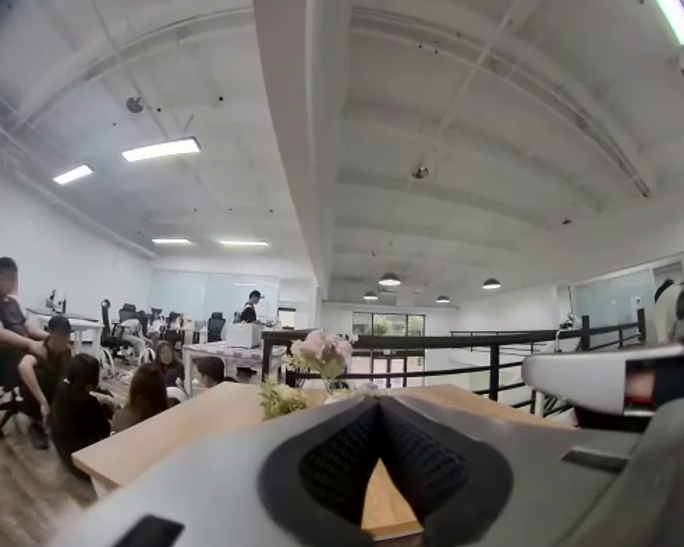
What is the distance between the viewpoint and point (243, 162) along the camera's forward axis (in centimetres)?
338.8

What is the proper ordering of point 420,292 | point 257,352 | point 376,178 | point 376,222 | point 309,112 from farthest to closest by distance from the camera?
point 420,292, point 376,222, point 376,178, point 257,352, point 309,112

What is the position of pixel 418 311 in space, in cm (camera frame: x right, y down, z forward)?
(238.3, 115.7, 618.2)

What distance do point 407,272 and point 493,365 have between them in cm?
549.3

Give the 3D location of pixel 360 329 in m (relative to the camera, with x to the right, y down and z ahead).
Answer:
(0.533, 1.670, 6.117)

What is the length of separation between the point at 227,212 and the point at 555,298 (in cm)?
880.3

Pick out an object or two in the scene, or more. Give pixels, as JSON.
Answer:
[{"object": "pink flowers", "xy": [323, 351]}]

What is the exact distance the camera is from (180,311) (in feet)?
16.60

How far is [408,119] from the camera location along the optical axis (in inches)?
91.04

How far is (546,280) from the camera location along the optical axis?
4.25 metres

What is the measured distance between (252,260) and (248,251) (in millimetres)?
329

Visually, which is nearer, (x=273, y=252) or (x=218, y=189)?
(x=218, y=189)

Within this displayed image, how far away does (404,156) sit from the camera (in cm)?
303.2

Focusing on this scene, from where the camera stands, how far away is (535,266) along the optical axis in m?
4.61

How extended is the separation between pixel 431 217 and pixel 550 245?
3.77m

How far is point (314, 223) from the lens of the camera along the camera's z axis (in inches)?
98.29

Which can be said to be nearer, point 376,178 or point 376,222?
point 376,178

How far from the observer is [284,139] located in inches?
52.50
